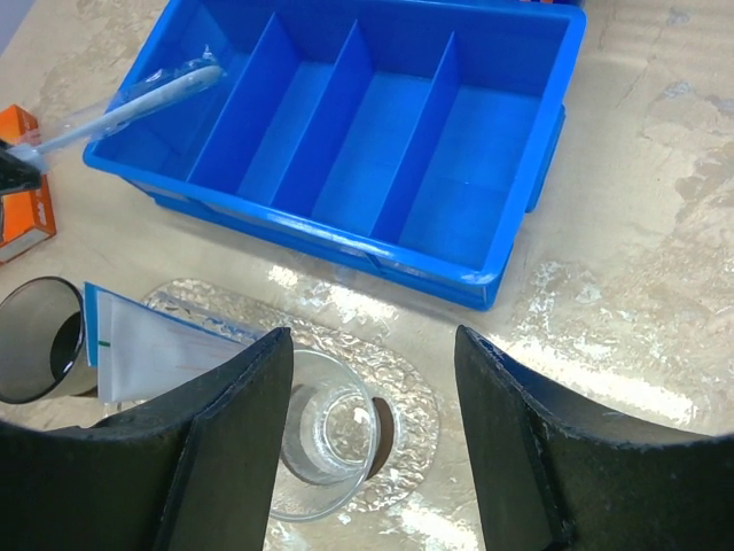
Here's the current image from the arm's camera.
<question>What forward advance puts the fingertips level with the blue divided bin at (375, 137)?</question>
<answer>Around 27 centimeters to go.</answer>
